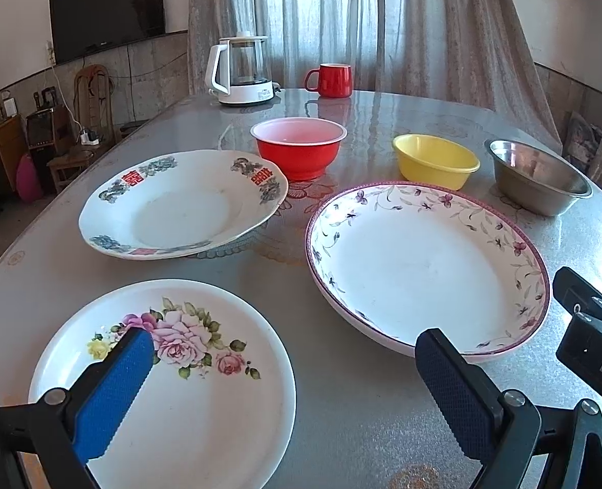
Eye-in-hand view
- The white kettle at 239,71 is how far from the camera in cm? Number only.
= 62.3
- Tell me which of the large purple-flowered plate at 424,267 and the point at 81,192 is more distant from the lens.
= point at 81,192
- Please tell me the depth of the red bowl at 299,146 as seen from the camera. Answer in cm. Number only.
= 31.3
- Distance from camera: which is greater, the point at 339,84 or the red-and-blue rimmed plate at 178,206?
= point at 339,84
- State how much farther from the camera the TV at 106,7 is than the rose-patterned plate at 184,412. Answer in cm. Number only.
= 120.8
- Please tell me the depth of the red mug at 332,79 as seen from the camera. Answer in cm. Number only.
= 70.2
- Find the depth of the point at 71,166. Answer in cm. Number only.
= 161.5
